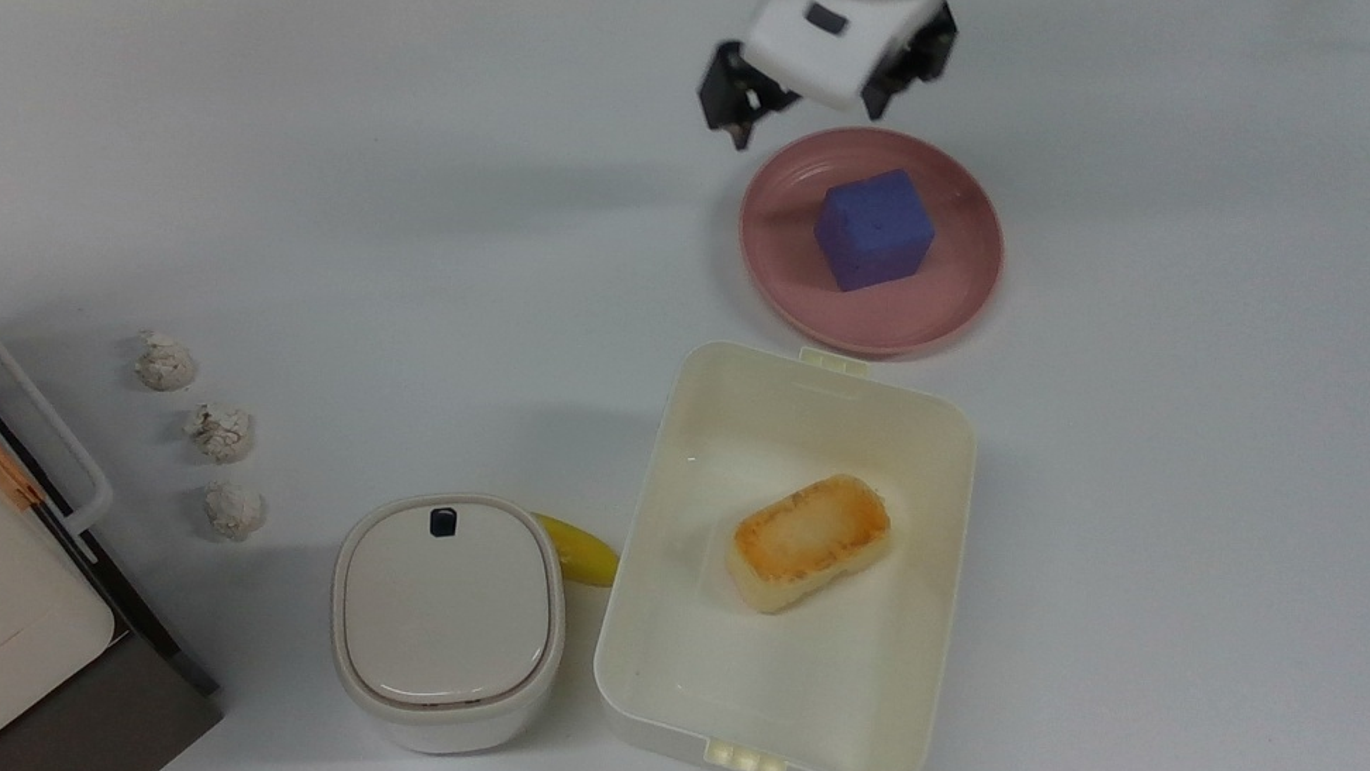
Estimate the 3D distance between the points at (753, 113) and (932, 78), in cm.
11.7
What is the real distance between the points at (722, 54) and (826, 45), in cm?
12.1
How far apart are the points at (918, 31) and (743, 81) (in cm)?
11.0
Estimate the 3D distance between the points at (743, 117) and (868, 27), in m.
0.163
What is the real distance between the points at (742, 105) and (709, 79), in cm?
3.0
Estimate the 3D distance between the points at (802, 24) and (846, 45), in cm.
2.4
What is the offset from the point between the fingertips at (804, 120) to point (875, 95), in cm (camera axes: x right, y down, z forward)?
4.3, -1.2, -2.0
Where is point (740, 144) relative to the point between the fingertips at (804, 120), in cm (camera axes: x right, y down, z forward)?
-4.4, 1.9, -1.3
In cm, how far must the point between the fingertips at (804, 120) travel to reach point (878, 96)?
5.1
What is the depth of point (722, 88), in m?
0.753
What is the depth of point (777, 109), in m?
0.773
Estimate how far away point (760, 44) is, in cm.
63.7
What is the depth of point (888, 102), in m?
0.827
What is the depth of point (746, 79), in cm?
73.7
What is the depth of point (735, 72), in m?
0.737
